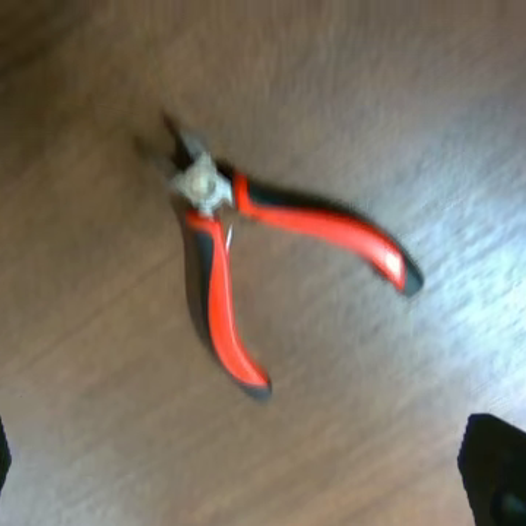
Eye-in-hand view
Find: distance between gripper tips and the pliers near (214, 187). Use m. The fingertips are 0.088 m from the pliers near (214, 187).
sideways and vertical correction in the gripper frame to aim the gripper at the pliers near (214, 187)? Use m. The in-plane displacement from the gripper axis to the pliers near (214, 187) amounts to 0.005 m to the left and 0.027 m up.
